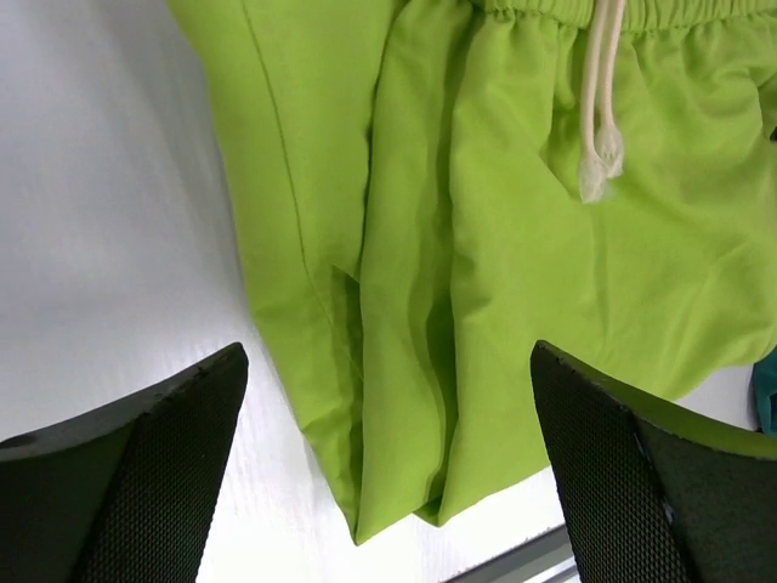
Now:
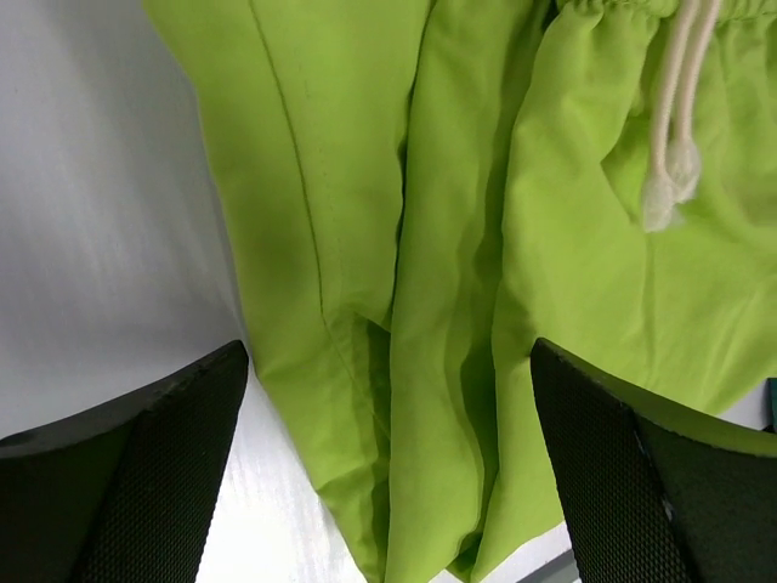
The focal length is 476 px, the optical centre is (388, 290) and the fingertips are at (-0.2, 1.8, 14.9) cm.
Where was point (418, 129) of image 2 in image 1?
[380, 114]
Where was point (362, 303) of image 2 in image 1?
[337, 253]
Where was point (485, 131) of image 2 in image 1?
[433, 115]
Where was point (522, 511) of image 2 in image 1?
[481, 454]
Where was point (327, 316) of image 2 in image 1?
[309, 266]
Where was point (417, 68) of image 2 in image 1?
[378, 67]
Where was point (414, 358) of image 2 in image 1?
[380, 304]
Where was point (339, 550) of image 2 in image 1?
[321, 491]
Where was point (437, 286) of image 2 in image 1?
[398, 242]
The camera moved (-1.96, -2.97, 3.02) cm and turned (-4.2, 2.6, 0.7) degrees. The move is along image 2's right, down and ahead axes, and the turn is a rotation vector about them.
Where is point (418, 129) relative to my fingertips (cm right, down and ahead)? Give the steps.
In image 1: (380, 114)
Lens distortion: small
With the camera's turn undone = (380, 114) rotated by (4.2, -2.6, -0.7) degrees = (355, 73)
Parallax in x = 355 - 418 = -63 px
Pixels from centre = 355 - 388 = -33 px
Depth = (focal length * move right - pixels from centre * move ahead) / parallax = (476 * (-1.96) - (-33) * 3.02) / (-63) = (-932.96 - (-99.66)) / (-63) = -833.3 / (-63) = 13.2 cm
Right of the camera = (x - centre x) * depth / focal length = (418 - 388) * 13.2 / 476 = 0.8 cm
Down from the camera = (y - centre y) * depth / focal length = (129 - 290) * 13.2 / 476 = -4.5 cm
From the fingertips = (right, down, depth) - fingertips = (0.8, -4.5, 13.2) - (-0.2, 1.8, 14.9) = (1.0, -6.3, -1.7) cm
Would the fingertips close on that exact spot? no
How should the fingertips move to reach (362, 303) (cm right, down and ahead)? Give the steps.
In image 1: (337, 253)
Lens distortion: small
With the camera's turn undone = (337, 253) rotated by (4.2, -2.6, -0.7) degrees = (314, 218)
Parallax in y = 218 - 303 = -85 px
Pixels from centre = 218 - 290 = -72 px
Depth = (focal length * move down - pixels from centre * move ahead) / parallax = (476 * (-2.97) - (-72) * 3.02) / (-85) = (-1413.72 - (-217.44)) / (-85) = -1196.28 / (-85) = 14.1 cm
Right of the camera = (x - centre x) * depth / focal length = (362 - 388) * 14.1 / 476 = -0.8 cm
Down from the camera = (y - centre y) * depth / focal length = (303 - 290) * 14.1 / 476 = 0.4 cm
From the fingertips = (right, down, depth) - fingertips = (-0.8, 0.4, 14.1) - (-0.2, 1.8, 14.9) = (-0.6, -1.4, -0.8) cm
Would the fingertips close on that exact spot? maybe
